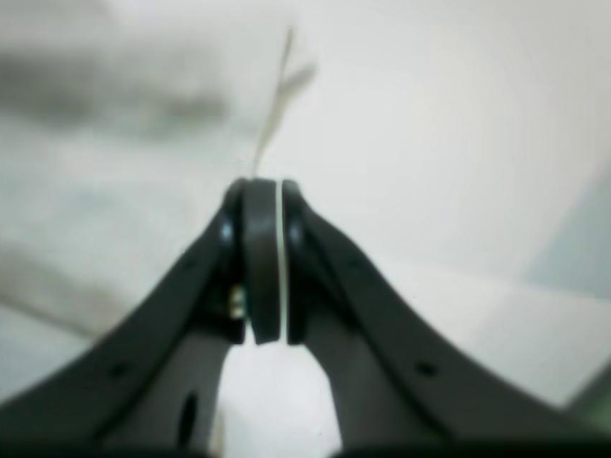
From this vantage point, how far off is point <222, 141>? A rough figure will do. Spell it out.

One hundred fifty-eight millimetres

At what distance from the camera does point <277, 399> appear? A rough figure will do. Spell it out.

One hundred ninety-six millimetres

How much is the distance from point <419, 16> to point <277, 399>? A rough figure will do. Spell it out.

One hundred ninety millimetres

